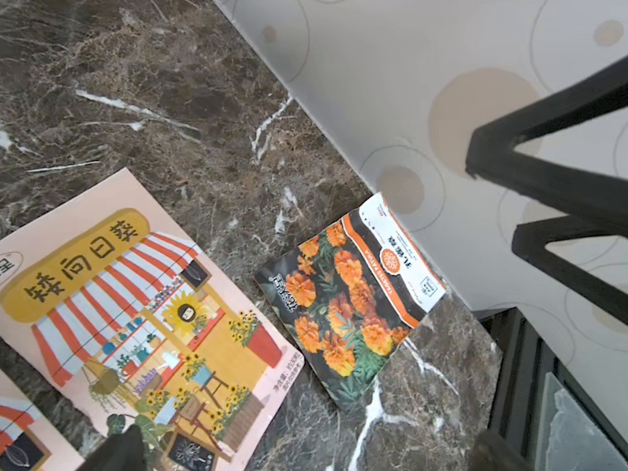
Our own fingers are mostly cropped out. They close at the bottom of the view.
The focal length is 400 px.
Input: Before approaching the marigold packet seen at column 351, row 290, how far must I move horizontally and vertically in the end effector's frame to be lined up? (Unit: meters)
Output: You'd move 0.042 meters right and 0.103 meters down.
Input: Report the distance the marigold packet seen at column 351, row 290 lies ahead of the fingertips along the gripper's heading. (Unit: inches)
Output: 8.3 inches.
